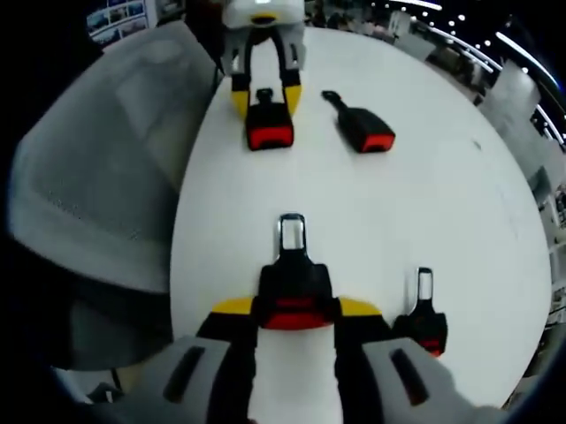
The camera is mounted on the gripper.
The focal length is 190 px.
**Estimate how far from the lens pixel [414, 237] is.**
about 0.155 m

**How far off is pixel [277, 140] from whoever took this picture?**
about 0.185 m

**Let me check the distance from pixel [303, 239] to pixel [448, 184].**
about 0.230 m

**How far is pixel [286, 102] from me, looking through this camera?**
about 0.197 m

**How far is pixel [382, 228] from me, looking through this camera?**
about 0.159 m

